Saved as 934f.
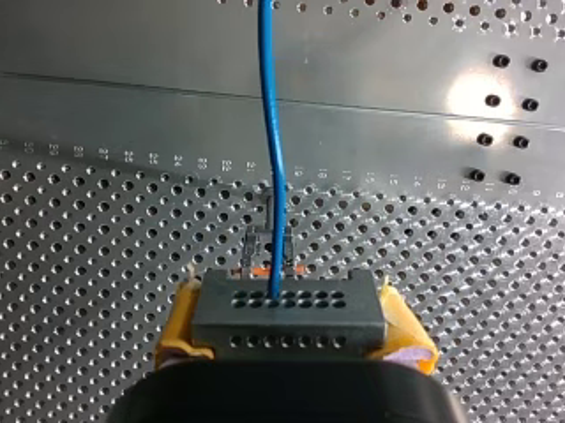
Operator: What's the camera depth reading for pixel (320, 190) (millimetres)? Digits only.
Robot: 446
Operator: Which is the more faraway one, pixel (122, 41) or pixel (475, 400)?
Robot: pixel (475, 400)
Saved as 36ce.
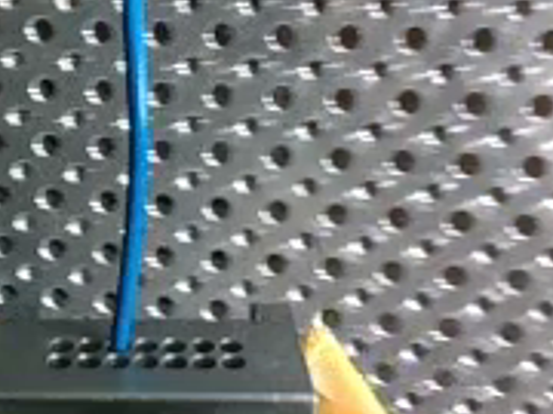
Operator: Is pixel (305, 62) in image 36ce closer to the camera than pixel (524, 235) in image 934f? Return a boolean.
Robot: true
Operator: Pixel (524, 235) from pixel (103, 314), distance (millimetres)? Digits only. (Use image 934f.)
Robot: 377
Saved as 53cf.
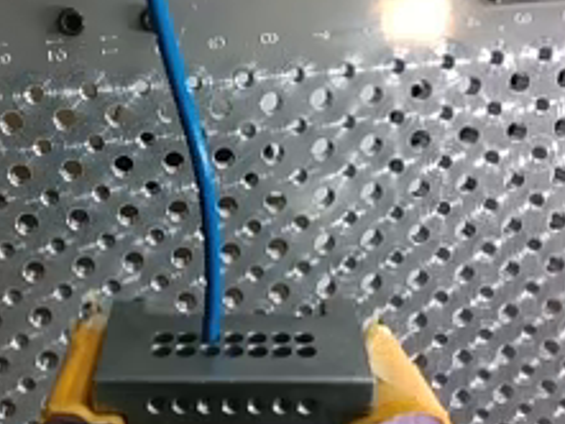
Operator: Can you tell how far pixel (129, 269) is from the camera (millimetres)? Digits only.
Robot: 311
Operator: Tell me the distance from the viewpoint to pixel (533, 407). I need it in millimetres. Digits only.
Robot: 362
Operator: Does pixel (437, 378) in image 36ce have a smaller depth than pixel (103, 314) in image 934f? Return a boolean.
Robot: true
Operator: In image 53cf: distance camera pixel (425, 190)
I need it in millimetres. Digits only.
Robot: 326
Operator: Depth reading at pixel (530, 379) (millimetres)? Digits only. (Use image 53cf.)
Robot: 358
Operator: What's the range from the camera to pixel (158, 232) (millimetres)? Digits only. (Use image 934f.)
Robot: 454
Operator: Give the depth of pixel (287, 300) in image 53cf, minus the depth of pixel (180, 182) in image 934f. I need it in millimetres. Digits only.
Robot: -115
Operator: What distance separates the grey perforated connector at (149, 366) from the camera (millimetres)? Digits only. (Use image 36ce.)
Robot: 125
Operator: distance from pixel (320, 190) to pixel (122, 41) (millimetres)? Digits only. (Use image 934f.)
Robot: 194
